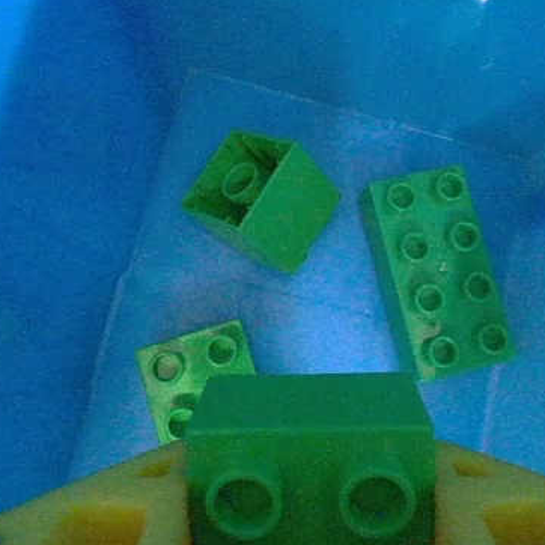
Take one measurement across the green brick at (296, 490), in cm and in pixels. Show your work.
Physical span ≈ 3.1 cm
Edges: (188, 490), (432, 490)
Span in the image = 432 − 188 = 244 px
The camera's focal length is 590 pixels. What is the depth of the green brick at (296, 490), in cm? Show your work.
Distance from the camera = focal length × physical span / span in the image = 590 × 3.1 / 244 = 7.5 cm
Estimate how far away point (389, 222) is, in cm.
18.2
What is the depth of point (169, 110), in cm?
19.1
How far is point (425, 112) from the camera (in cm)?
19.4
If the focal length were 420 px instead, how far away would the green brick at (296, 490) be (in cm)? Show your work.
Distance from the camera = focal length × physical span / span in the image = 420 × 3.1 / 244 = 5.3 cm
